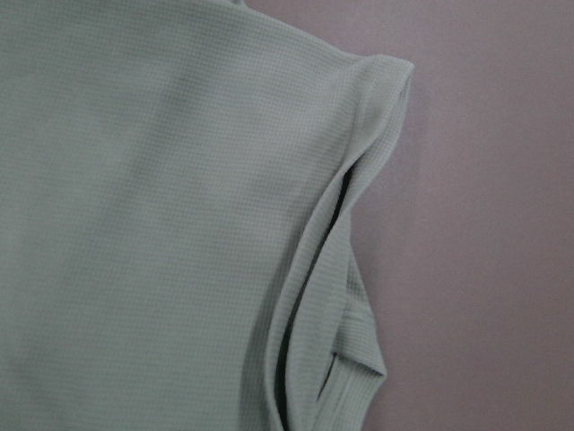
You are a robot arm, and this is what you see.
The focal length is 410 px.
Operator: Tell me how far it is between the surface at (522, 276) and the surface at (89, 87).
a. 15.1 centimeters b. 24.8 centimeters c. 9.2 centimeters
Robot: b
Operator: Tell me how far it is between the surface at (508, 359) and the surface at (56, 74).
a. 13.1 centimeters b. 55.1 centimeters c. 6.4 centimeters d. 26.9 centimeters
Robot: d
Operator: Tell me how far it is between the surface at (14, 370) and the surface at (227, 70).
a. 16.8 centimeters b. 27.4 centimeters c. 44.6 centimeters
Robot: a
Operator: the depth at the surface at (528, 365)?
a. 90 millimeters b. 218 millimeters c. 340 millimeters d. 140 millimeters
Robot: b
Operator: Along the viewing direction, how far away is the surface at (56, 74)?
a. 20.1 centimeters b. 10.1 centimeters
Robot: a
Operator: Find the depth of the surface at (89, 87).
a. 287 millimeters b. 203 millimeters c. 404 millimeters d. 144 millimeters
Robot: b
